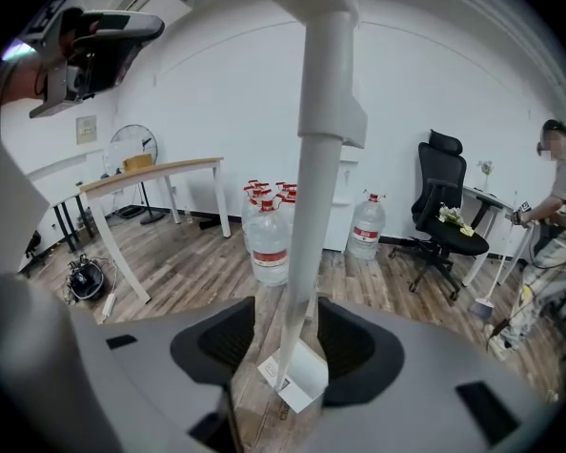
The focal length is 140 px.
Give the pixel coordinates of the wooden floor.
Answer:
(184, 266)

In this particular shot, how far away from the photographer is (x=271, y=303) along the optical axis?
737mm

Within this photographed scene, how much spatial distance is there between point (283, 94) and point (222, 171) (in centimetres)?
95.7

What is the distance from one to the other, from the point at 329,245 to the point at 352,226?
246mm

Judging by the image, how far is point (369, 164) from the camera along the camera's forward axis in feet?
3.39

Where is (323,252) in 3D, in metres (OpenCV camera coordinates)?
(0.338, 0.216, 1.161)

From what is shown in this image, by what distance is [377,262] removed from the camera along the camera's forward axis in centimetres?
100.9

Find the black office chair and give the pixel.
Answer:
[443, 166]

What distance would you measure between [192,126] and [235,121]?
0.60 metres

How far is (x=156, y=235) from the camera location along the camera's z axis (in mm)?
1396

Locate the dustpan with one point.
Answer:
(312, 219)

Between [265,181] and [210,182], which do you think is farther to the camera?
[210,182]

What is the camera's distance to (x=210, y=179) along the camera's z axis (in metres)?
1.54

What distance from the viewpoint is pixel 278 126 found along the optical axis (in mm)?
1111

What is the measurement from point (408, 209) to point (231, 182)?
1799 millimetres

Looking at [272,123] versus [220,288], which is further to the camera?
[272,123]

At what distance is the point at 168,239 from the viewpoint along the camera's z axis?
1313 mm

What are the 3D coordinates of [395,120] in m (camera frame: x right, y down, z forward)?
(0.893, -0.859, 0.808)

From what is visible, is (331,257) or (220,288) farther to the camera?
(331,257)

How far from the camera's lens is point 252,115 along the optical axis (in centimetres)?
112.0
